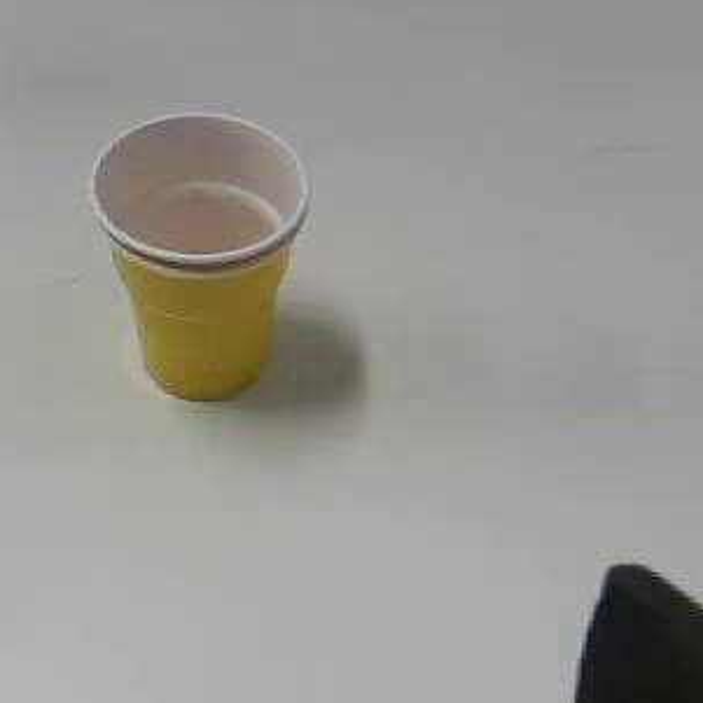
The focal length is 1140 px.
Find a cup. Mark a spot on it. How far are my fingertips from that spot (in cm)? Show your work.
Where the fingertips would meet: at (253, 672), depth ≈ 12.1 cm
Cup: at (199, 195), depth ≈ 40.1 cm
Forward = object depth − fingertip depth = 40.1 − 12.1 = 28.0 cm
Right of the fingertips ≈ -2.1 cm
Down from the fingertips ≈ -10.8 cm
Straight-line distance = √(forward² + right² + down²) = √(28.0² + (-2.1)² + (-10.8)²) = 30.1 cm
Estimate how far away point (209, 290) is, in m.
0.358
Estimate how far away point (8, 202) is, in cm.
48.2
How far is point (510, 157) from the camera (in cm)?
50.1
